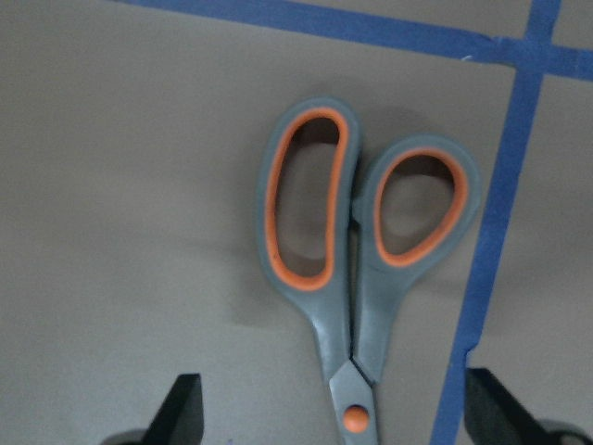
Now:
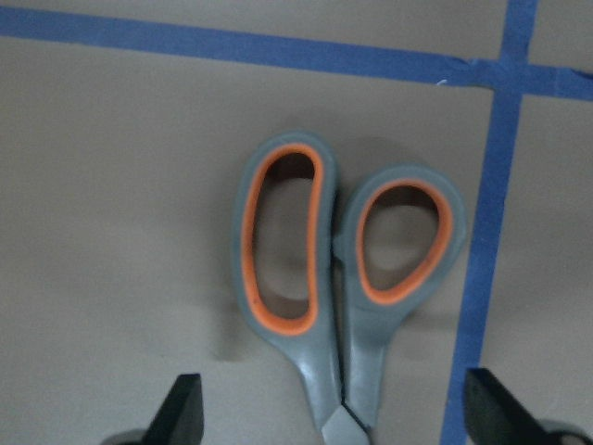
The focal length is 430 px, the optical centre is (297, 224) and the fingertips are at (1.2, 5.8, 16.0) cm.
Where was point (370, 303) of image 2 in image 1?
[383, 265]
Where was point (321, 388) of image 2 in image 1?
[331, 342]
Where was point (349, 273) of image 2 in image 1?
[366, 236]
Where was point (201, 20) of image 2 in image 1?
out of view
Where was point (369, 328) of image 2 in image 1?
[380, 289]
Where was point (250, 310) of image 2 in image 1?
[269, 264]
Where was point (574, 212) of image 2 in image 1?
[584, 191]
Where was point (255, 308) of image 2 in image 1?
[274, 263]
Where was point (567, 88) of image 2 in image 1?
[589, 71]
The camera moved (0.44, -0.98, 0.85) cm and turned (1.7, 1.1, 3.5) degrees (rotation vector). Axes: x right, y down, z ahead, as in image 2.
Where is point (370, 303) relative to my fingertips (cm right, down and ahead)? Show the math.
Same point in image 1: (383, 265)
Lens distortion: small
With the camera's turn undone = (383, 265) rotated by (-1.7, -1.1, -3.5) degrees = (377, 273)
Parallax in y = 273 - 303 = -30 px
Pixels from centre = 273 - 224 = 49 px
Depth = (focal length * move down - pixels from centre * move ahead) / parallax = (430 * (-0.98) - 49 * 0.85) / (-30) = (-421.4 - 41.65) / (-30) = -463.05 / (-30) = 15.4 cm
Right of the camera = (x - centre x) * depth / focal length = (370 - 297) * 15.4 / 430 = 2.6 cm
Down from the camera = (y - centre y) * depth / focal length = (303 - 224) * 15.4 / 430 = 2.8 cm
From the fingertips = (right, down, depth) - fingertips = (2.6, 2.8, 15.4) - (1.2, 5.8, 16.0) = (1.4, -3.0, -0.6) cm
Between the fingers? no
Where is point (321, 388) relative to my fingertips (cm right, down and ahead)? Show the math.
Same point in image 1: (331, 342)
Lens distortion: small
With the camera's turn undone = (331, 342) rotated by (-1.7, -1.1, -3.5) degrees = (331, 354)
Parallax in y = 354 - 388 = -34 px
Pixels from centre = 354 - 224 = 130 px
Depth = (focal length * move down - pixels from centre * move ahead) / parallax = (430 * (-0.98) - 130 * 0.85) / (-34) = (-421.4 - 110.5) / (-34) = -531.9 / (-34) = 15.6 cm
Right of the camera = (x - centre x) * depth / focal length = (321 - 297) * 15.6 / 430 = 0.9 cm
Down from the camera = (y - centre y) * depth / focal length = (388 - 224) * 15.6 / 430 = 5.9 cm
From the fingertips = (right, down, depth) - fingertips = (0.9, 5.9, 15.6) - (1.2, 5.8, 16.0) = (-0.3, 0.1, -0.4) cm
Between the fingers? yes
